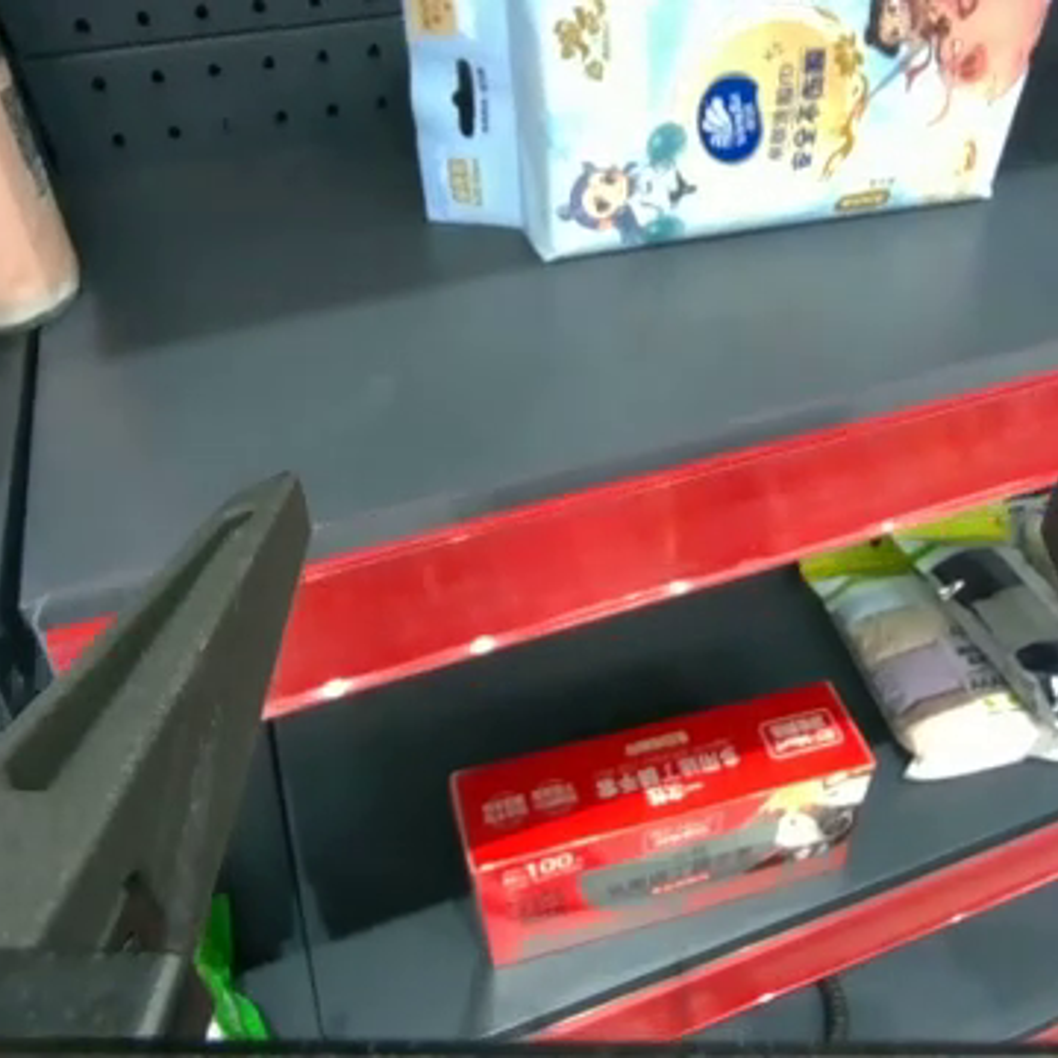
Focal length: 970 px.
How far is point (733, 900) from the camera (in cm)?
61.6
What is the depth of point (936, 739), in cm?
67.6
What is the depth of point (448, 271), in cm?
38.3
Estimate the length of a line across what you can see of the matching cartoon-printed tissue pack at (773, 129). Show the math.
Actual size ~ 24.1 cm
Endpoints: (418, 129), (1006, 129)
Size in the image = 1006 - 418 = 588 px
